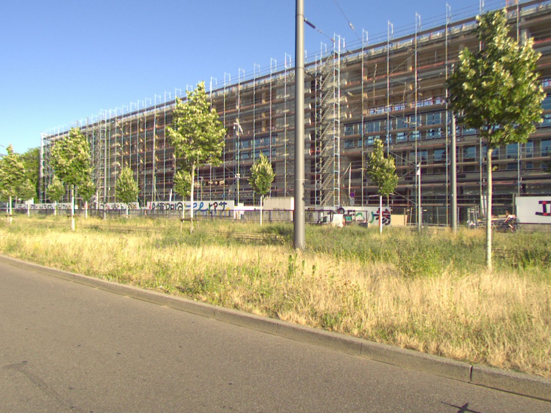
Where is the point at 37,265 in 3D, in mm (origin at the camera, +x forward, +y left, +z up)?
(8941, 5344, -1292)

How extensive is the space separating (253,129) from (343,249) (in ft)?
191

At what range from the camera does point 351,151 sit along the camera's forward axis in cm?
5105

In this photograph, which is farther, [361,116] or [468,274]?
[361,116]

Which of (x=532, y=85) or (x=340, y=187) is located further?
(x=340, y=187)

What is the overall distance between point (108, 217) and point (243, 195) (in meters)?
18.8

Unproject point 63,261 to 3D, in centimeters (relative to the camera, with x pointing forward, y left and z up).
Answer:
(921, 489, -124)

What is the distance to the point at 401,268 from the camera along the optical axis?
8.09 metres

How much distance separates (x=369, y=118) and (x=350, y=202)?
10.3 metres

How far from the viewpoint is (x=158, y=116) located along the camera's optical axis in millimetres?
77660

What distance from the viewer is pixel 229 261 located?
1034cm

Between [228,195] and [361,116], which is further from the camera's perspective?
[228,195]

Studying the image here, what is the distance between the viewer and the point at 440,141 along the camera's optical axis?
44467mm

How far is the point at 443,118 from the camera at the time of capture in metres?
44.0

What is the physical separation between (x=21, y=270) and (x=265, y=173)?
80.9 ft

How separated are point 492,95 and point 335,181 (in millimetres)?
43517

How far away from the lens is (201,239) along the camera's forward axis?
13.9 meters

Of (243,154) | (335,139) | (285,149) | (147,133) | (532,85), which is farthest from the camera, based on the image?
(147,133)

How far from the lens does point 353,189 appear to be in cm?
4924

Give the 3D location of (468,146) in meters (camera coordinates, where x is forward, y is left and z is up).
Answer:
(42.89, -19.63, 6.02)

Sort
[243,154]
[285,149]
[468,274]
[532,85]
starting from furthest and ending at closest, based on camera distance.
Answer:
[243,154] → [285,149] → [532,85] → [468,274]

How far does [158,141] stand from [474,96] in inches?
2808

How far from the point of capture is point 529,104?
27.2 feet
